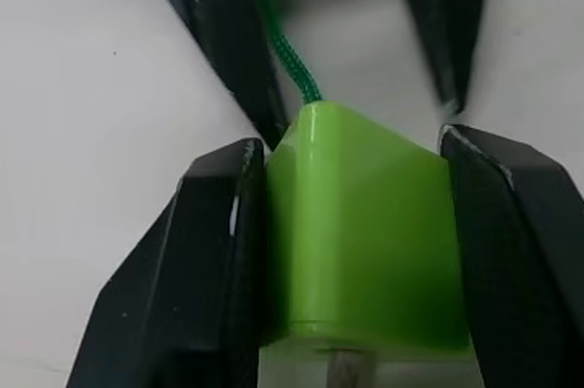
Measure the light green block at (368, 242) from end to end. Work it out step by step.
Real span ≈ 3.0 cm
Edge pixels: (367, 118), (369, 351)
Apparent span = √((369 - 367)² + (351 - 118)²) = 233 px
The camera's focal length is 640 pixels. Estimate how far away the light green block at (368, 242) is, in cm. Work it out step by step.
Distance from the camera = focal length × real span / apparent span = 640 × 3.0 / 233 = 8.2 cm
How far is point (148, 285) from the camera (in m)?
0.064
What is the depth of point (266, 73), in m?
0.097
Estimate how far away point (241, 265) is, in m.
0.068
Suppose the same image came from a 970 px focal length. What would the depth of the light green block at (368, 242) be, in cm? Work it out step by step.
Distance from the camera = focal length × real span / apparent span = 970 × 3.0 / 233 = 12.5 cm
